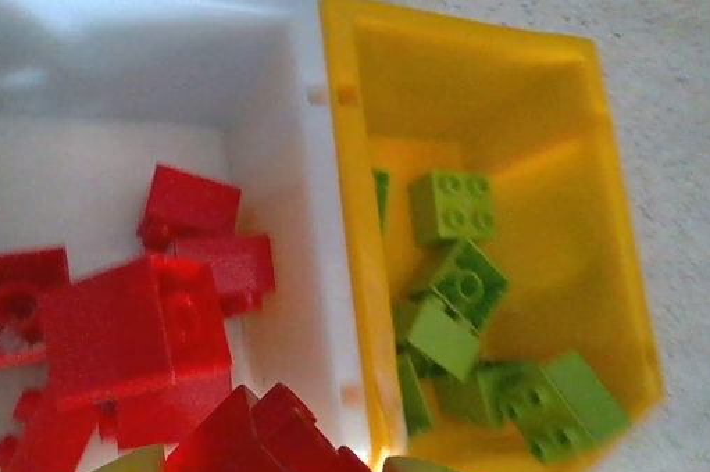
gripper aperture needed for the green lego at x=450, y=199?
3.7 centimetres
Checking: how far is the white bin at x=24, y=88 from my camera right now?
18.6 centimetres
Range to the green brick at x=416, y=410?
21.9 centimetres
